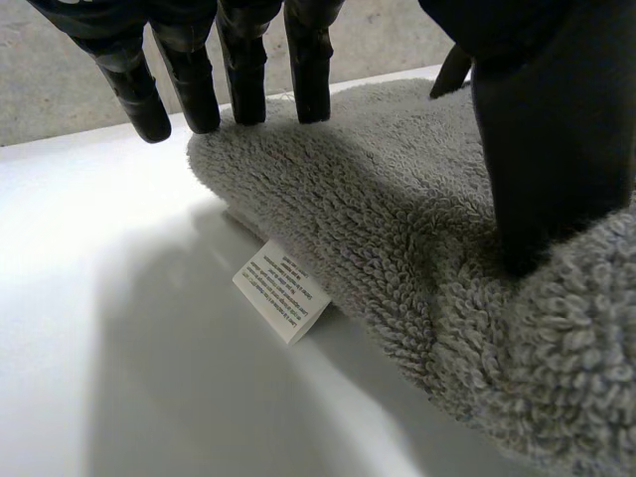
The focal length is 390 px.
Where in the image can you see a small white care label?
(280, 293)

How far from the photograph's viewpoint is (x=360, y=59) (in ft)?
2.508

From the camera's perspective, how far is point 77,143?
1.682 ft

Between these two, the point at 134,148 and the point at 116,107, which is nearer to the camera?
the point at 134,148

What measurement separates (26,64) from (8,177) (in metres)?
0.216

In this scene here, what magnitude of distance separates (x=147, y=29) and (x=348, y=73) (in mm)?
364

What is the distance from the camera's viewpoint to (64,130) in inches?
22.24

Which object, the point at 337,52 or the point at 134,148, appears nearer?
the point at 134,148

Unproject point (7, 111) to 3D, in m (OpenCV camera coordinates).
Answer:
(-0.425, -0.178, 0.528)

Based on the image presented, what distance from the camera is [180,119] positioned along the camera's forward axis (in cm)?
58.5

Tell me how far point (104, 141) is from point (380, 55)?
547 millimetres

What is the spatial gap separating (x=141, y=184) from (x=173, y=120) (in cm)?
24.8

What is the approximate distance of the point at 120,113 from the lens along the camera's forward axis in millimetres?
595

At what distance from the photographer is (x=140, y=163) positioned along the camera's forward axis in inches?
16.73

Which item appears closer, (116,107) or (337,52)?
(116,107)

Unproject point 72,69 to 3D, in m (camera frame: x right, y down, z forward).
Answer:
(-0.348, -0.244, 0.545)

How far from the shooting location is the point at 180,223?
31.7 centimetres

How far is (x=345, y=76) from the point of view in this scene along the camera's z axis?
30.00 inches
